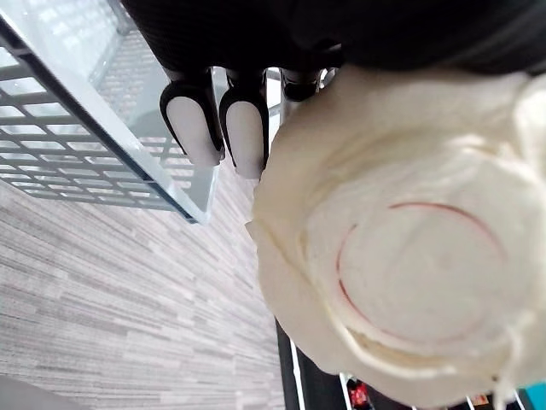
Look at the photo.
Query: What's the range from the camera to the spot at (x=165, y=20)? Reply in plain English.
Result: Around 6.5 cm.
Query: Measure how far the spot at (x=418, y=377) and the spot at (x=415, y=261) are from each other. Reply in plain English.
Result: Around 3.3 cm, point to point.
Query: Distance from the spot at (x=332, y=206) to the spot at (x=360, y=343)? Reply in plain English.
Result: Looks like 4.1 cm.
